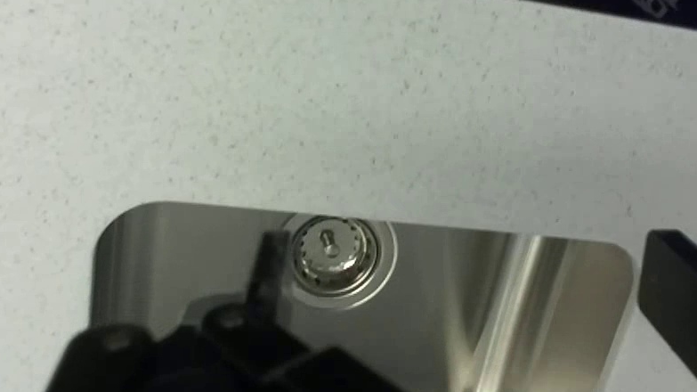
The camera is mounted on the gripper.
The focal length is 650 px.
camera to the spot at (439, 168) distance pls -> 0.411 metres
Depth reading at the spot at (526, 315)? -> 0.482 metres
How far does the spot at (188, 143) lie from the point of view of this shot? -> 0.375 metres
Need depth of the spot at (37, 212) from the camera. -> 0.374 metres
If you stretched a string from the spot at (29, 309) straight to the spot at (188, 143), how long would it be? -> 0.143 metres
